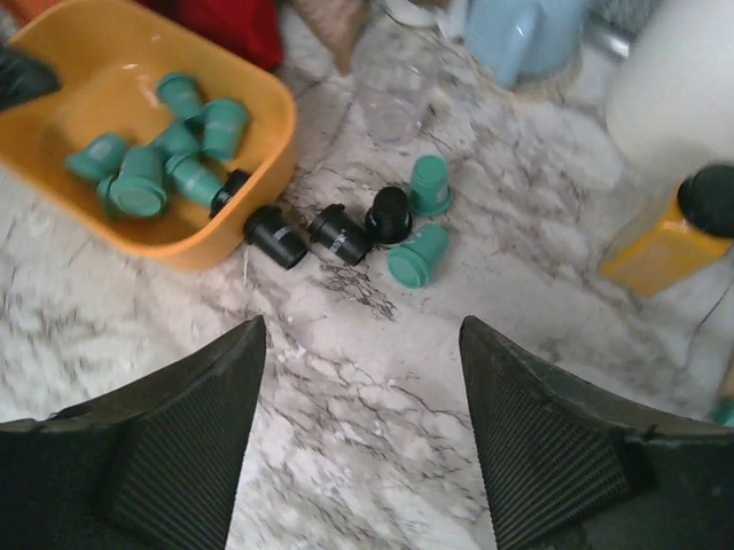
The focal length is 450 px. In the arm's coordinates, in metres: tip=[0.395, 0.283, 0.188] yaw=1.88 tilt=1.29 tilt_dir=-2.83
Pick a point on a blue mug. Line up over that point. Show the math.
Blue mug: pixel (516, 37)
Where the gripper would land: (368, 405)
Gap right in the picture ≈ 0.111 m
Gap up in the picture ≈ 0.247 m
Picture right, in the arm's axes = (cos(yaw), sin(yaw)) = (cos(1.88), sin(1.88)) = (-0.304, 0.953)
Picture up, in the arm's axes = (-sin(yaw), cos(yaw)) = (-0.953, -0.304)
Move = gap right × picture right + gap up × picture up = 0.111 × (-0.304, 0.953) + 0.247 × (-0.953, -0.304) = (-0.269, 0.031) m
Goal = tip + move = (0.395, 0.283) + (-0.269, 0.031) = (0.126, 0.314) m
Distance to move = √((-0.269)² + 0.031²) = 0.271 m
Lined up to begin with (within 0.02 m)? 0.271 ≥ 0.02, so no
